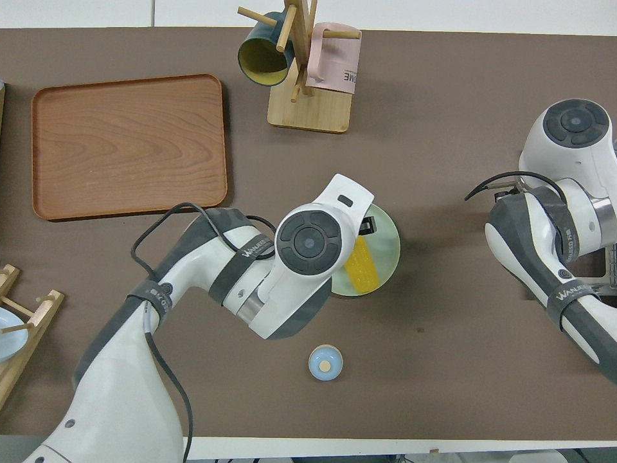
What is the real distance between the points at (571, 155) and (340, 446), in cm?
63.7
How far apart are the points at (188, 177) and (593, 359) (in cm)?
72.2
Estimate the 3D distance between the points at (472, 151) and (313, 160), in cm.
31.5
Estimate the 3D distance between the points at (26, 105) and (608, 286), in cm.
116.6
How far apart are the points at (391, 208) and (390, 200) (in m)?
0.015
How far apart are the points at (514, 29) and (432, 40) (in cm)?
16.8
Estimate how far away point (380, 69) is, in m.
0.883
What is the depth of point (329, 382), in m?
0.822
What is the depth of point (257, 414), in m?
0.817
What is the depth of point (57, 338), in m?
0.830
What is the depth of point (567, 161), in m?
0.507
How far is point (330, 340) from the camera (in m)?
0.835
